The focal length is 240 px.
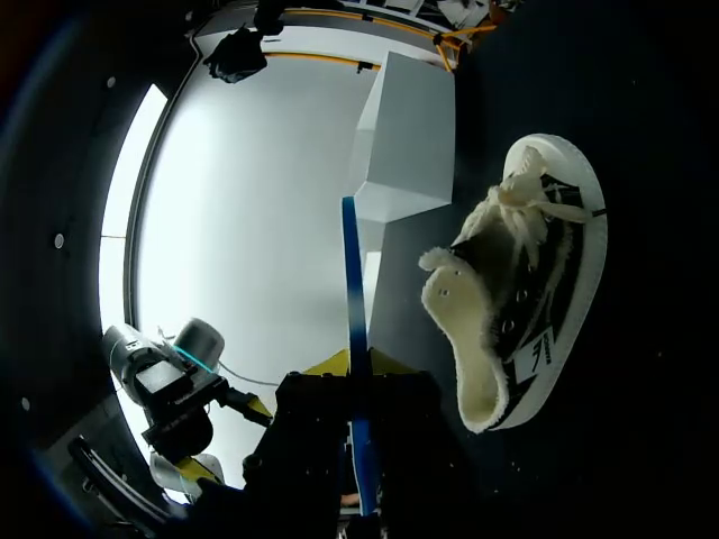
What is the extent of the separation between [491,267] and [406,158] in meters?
0.270

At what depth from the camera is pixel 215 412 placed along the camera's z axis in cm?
145.1

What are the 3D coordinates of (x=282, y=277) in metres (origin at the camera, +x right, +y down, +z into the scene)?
(-0.525, 0.074, 1.538)

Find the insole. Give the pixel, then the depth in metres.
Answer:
[356,326], 0.099 metres

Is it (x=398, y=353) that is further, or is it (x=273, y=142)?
(x=273, y=142)

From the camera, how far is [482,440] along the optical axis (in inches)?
7.18

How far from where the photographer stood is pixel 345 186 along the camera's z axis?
5.024 ft

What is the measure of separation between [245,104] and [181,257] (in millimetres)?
1255

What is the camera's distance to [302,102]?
4.559 feet

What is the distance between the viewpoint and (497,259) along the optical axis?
0.114m

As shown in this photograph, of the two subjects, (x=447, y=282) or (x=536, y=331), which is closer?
(x=536, y=331)

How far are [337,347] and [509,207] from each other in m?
1.676

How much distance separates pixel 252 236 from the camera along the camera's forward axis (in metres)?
1.476

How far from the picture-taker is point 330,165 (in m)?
1.492

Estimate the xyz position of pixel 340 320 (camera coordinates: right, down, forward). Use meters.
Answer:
(-0.139, 0.377, 1.636)

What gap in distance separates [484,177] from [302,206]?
1.383 metres

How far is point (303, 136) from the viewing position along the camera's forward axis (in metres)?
1.435

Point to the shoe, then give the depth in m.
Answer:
[522,326], 0.109 m

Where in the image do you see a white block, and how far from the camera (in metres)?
(404,147), 0.325 metres

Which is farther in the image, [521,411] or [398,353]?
[398,353]
